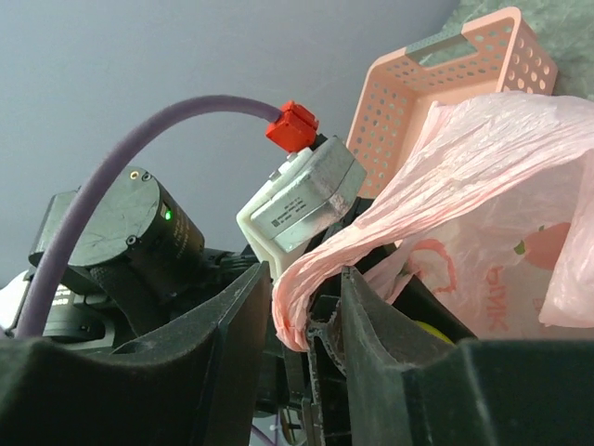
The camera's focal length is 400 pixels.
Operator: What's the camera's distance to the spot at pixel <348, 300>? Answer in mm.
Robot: 106 mm
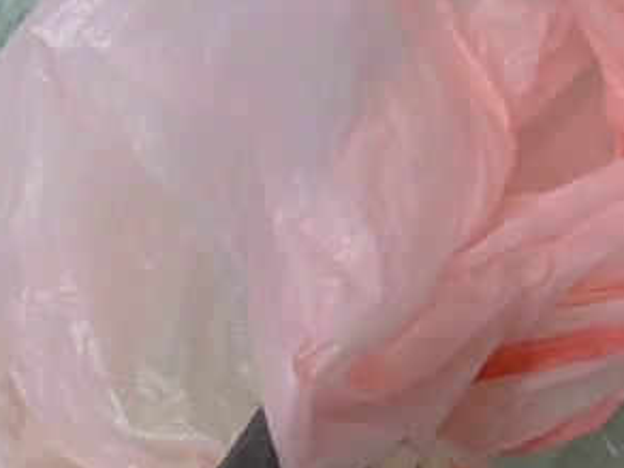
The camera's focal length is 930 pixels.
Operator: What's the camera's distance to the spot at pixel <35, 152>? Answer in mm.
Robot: 157 mm
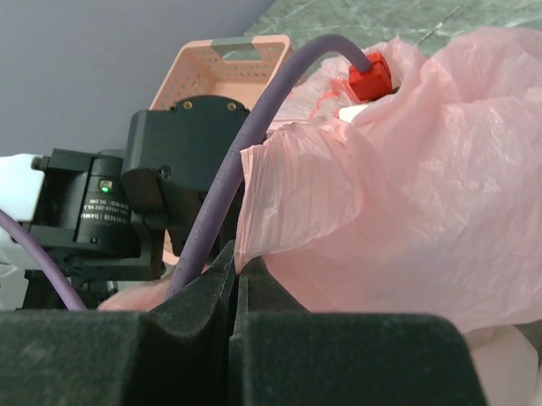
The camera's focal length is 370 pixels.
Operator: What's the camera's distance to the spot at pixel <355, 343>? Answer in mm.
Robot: 32 mm
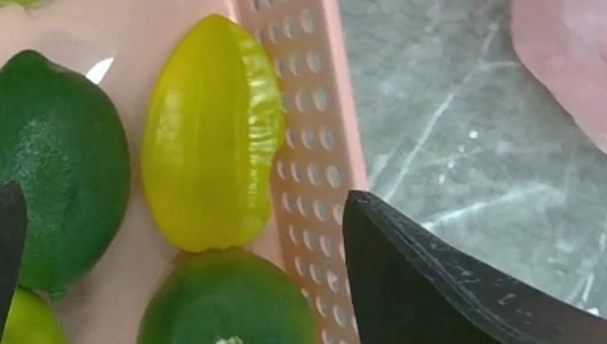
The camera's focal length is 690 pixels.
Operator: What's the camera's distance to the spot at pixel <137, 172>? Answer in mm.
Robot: 297 mm
